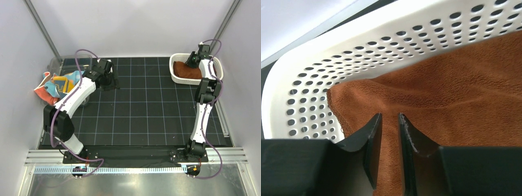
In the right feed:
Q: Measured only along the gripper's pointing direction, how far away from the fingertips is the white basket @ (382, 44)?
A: approximately 30 mm
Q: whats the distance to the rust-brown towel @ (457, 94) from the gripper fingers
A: approximately 72 mm
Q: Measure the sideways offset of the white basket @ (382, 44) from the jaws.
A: 4 mm to the left
